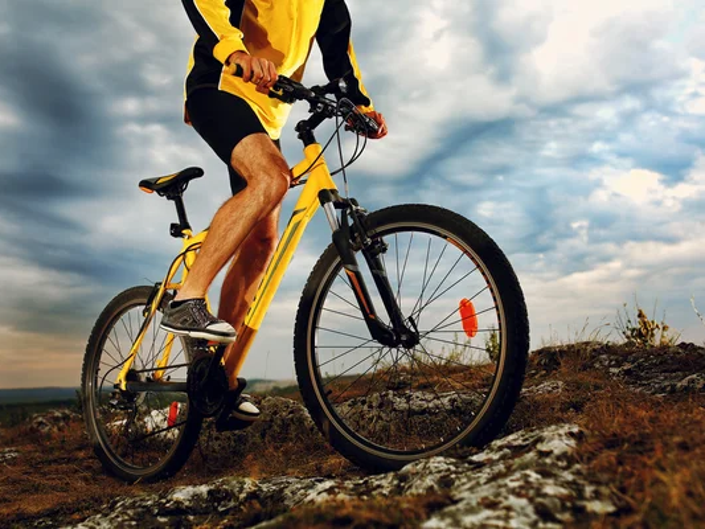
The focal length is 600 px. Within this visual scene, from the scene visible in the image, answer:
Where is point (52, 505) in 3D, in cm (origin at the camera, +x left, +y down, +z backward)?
(183, 147, -366)

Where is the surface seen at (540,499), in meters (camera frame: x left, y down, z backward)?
(-0.52, 0.65, -1.63)

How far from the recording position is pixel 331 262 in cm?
332

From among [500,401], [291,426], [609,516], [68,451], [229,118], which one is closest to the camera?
[609,516]

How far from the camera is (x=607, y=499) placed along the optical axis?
64.2 inches

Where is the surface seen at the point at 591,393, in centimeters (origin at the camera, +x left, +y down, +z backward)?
(-163, 88, -404)

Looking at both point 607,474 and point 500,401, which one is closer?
point 607,474

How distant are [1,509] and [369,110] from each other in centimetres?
352

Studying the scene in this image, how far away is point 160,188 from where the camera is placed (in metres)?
4.36

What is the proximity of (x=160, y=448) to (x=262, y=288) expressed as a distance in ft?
7.81

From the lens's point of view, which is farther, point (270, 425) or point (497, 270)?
point (270, 425)

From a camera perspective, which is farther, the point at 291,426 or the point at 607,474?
the point at 291,426

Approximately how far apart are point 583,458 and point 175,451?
3097 millimetres

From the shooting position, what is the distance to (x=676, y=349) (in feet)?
16.5

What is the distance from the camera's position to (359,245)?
3211mm

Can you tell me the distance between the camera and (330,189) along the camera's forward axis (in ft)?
11.1

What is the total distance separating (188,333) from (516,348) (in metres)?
1.82

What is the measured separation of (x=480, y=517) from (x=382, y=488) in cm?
73

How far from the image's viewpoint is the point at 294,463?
413cm

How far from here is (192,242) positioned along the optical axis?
4.24 m

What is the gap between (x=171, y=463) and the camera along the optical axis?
4.20 metres

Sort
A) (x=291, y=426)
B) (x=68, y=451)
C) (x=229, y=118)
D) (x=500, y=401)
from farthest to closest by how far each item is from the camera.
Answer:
1. (x=68, y=451)
2. (x=291, y=426)
3. (x=229, y=118)
4. (x=500, y=401)

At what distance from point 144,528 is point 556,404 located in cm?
256
